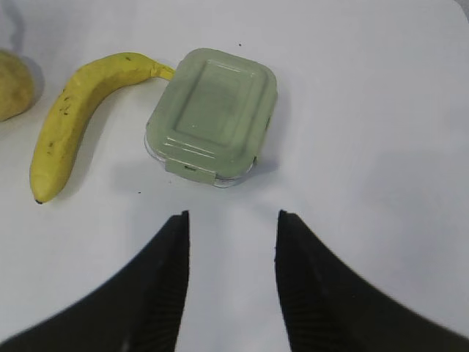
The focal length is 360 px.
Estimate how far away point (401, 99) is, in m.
0.45
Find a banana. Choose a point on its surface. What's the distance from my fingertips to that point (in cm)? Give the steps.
Where the fingertips would meet: at (232, 238), depth: about 12.1 cm
Banana: at (111, 72), depth: about 37.4 cm
Ahead = object depth - fingertip depth = 37.4 - 12.1 = 25.3 cm
Right of the fingertips: about -12.8 cm
Down from the fingertips: about -11.9 cm
Straight-line distance = sqrt(ahead^2 + right^2 + down^2) = sqrt(25.3^2 + (-12.8)^2 + (-11.9)^2) = 30.7 cm
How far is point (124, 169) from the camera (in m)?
0.36
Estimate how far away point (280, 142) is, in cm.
39.4
